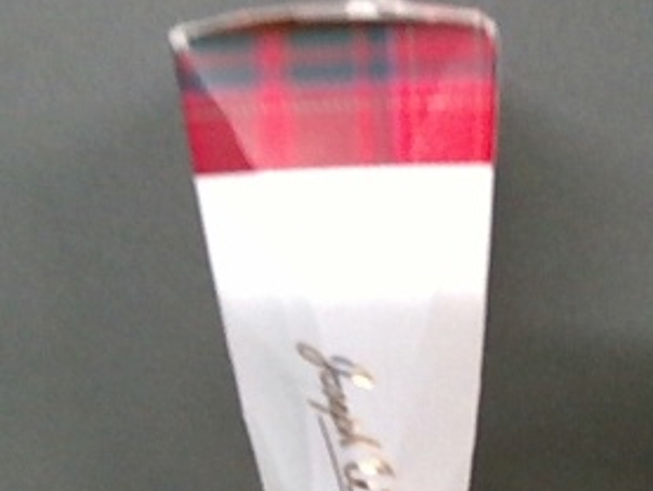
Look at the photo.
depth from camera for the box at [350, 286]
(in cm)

10.6 cm, roughly.

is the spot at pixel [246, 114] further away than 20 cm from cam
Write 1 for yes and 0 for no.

0

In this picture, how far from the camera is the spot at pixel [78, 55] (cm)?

The depth is 21.4 cm.

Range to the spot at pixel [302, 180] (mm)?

106 mm.

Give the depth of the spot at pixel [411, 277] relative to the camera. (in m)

Somewhere near 0.106 m.

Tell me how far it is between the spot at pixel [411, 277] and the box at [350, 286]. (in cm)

About 0.7 cm apart.

